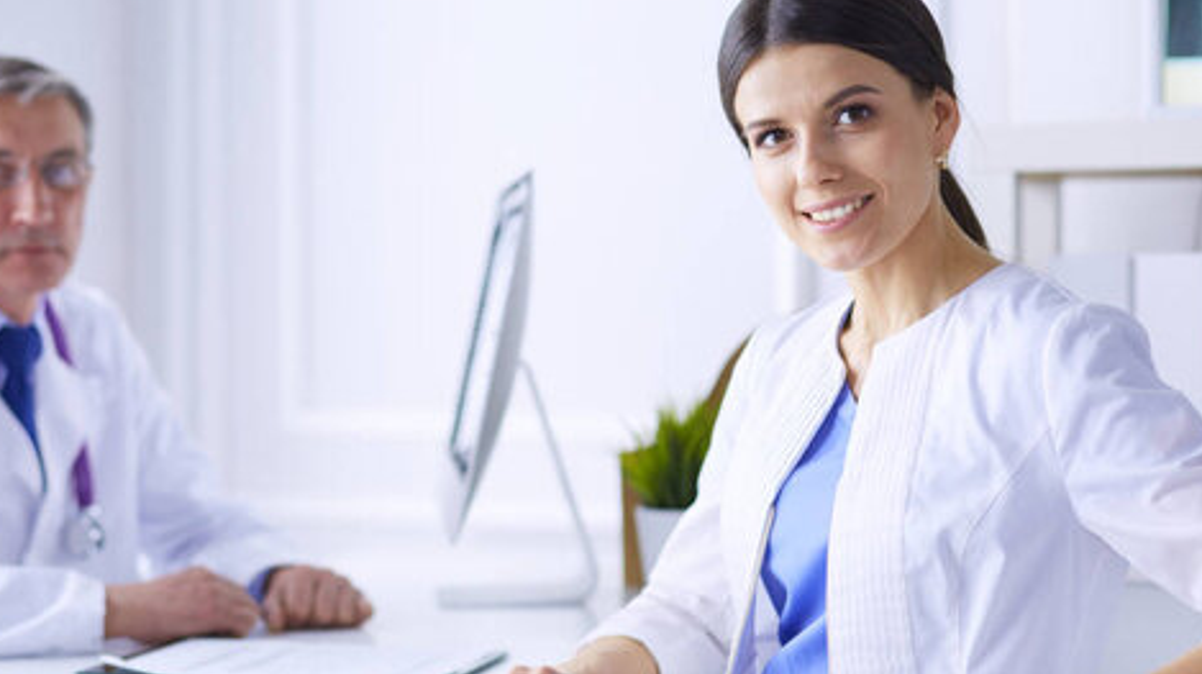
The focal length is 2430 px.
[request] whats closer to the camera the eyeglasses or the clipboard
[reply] The clipboard.
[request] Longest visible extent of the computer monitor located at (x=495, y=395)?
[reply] 0.45 m.
